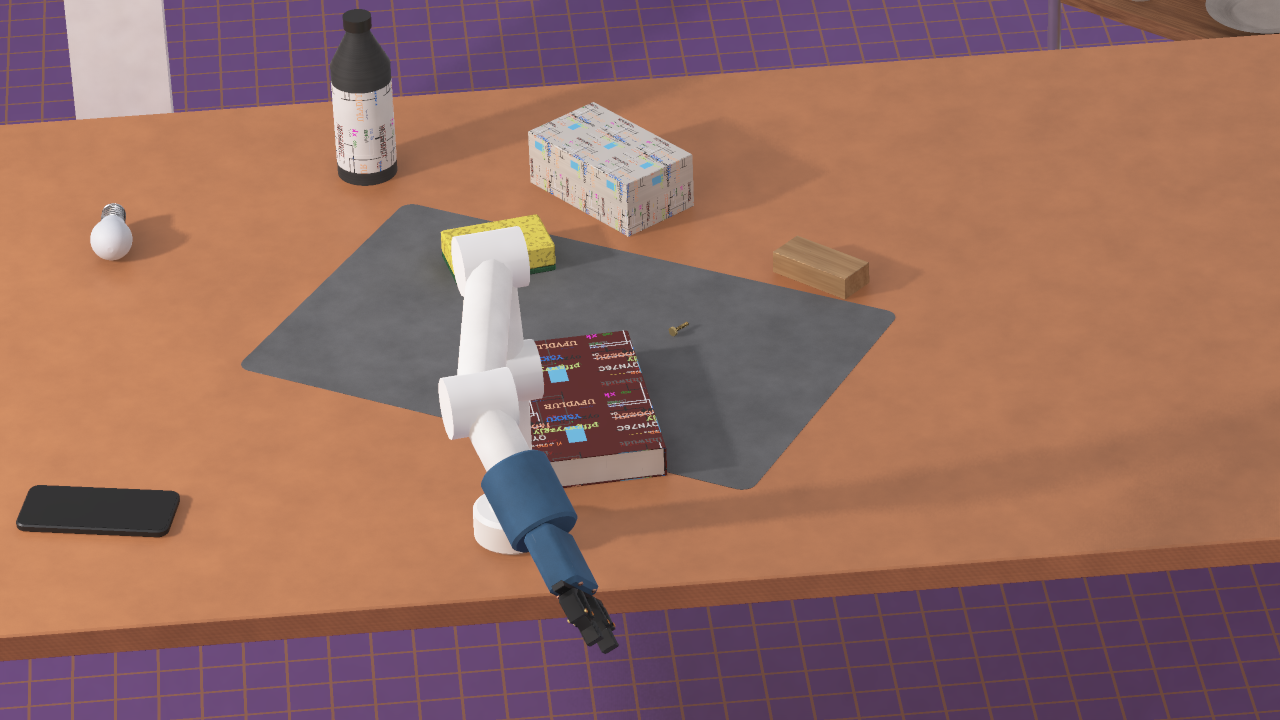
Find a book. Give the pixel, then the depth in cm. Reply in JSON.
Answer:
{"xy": [596, 412], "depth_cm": 497.4}

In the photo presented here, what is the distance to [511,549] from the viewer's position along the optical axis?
4.82 m

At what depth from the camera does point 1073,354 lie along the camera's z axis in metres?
5.10

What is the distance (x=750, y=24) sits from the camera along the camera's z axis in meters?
7.39

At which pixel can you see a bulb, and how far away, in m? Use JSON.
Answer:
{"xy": [111, 233], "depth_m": 5.286}

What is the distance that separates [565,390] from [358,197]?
19.64 inches

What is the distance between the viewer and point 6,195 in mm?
5435

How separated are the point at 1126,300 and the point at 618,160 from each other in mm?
555

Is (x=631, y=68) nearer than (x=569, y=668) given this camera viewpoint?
No

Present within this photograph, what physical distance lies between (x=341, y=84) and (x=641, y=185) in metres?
0.34

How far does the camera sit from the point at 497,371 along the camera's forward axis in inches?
181.26

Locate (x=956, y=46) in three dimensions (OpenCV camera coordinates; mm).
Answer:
(451, -447, 7311)

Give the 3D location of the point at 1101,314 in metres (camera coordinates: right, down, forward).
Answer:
(0.464, -0.046, 5.159)

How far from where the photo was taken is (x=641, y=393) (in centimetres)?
500.0

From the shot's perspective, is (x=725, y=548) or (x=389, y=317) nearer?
(x=725, y=548)

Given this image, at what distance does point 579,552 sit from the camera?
179.77 inches

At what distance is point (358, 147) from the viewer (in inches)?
212.72

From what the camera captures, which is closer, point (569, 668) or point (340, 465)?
point (340, 465)

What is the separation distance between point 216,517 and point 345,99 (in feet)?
2.12
